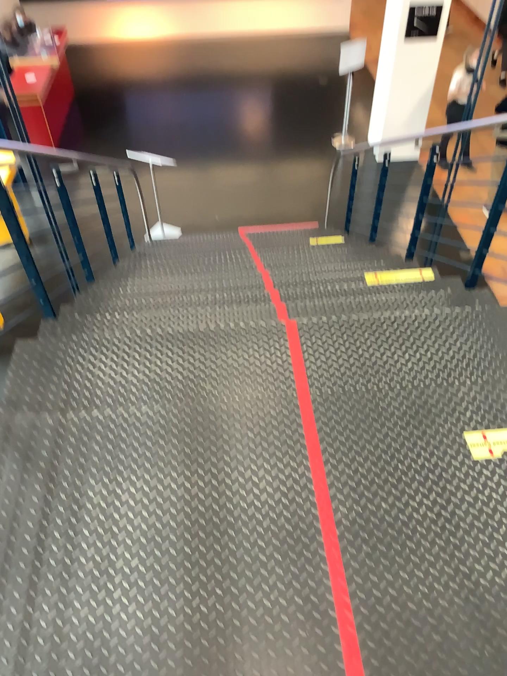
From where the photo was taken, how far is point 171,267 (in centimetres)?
403

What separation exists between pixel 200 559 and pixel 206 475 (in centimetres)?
28

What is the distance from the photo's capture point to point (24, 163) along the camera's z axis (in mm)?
2535

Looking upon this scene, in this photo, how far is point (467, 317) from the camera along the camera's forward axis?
241cm

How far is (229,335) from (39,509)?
0.99 m

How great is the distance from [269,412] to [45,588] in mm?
904

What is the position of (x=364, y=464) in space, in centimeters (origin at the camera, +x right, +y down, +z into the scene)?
(38, 45, 189)

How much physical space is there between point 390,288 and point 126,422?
154 centimetres

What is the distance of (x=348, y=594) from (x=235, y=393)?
31.3 inches

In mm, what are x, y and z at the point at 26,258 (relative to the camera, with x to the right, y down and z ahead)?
(-1030, -329, 2557)

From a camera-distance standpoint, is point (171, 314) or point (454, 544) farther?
point (171, 314)

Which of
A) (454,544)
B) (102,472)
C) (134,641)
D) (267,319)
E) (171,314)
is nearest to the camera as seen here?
(134,641)

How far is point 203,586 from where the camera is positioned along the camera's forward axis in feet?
5.34

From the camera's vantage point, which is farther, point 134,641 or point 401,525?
point 401,525

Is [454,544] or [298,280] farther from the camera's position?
[298,280]

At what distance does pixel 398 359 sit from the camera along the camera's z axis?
7.25 feet

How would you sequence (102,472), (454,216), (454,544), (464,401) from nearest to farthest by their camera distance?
(454,544), (102,472), (464,401), (454,216)

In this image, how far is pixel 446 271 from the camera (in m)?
3.41

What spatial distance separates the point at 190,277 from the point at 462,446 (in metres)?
2.16

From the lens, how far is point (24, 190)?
260cm

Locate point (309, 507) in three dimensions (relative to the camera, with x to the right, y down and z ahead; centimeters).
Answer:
(18, 56, 179)

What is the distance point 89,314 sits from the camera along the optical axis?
2.74m

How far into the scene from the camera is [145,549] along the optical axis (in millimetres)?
1705
